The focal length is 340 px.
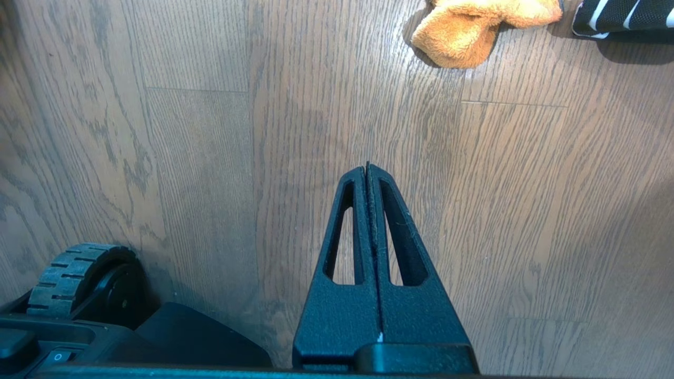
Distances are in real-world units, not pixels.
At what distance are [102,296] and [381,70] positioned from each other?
1.386ft

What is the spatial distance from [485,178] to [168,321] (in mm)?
461

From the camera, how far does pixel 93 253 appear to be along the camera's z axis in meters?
0.413

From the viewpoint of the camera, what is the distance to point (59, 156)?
1.447 ft

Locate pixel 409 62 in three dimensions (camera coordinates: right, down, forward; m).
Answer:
(0.079, -0.143, 0.377)

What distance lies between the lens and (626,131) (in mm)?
399

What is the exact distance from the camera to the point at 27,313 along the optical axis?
14.16 inches

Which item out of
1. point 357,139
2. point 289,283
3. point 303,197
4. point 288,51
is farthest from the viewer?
point 289,283

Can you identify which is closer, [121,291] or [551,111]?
[551,111]

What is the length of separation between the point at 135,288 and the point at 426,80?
0.476 meters

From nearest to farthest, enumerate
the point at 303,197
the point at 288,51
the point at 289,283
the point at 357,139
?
1. the point at 288,51
2. the point at 357,139
3. the point at 303,197
4. the point at 289,283

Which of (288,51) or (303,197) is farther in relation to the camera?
(303,197)

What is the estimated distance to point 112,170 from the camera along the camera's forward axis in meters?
0.445

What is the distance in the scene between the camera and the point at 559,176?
1.384ft

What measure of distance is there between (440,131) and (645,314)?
1.395 ft

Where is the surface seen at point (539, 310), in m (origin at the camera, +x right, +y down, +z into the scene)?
(0.300, 0.179, 0.500)

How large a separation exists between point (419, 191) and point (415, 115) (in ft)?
0.316

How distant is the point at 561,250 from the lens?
0.462 m

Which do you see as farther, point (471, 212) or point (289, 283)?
point (289, 283)

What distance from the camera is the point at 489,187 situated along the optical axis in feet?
1.395

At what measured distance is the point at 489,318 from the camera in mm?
500

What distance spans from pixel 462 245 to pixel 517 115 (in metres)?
0.178

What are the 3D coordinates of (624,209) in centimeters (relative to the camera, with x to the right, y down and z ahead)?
(37.2, 2.5, 43.6)
